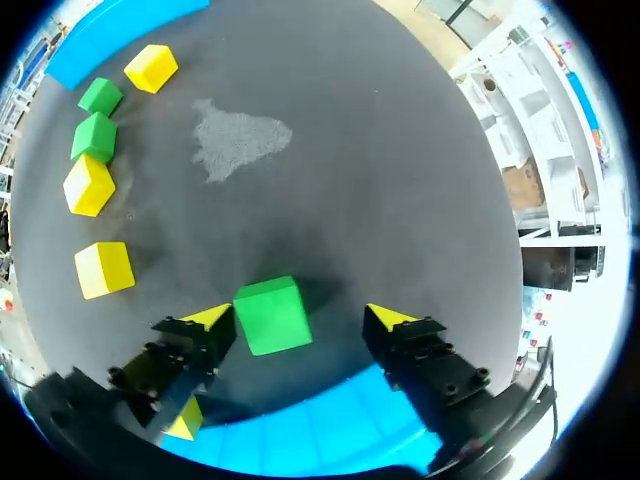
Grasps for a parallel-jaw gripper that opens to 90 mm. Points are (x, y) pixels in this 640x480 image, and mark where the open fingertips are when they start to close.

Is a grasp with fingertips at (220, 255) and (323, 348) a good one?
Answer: Yes

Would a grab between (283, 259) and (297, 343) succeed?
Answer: Yes

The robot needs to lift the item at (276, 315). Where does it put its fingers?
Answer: [[230, 316], [322, 294]]

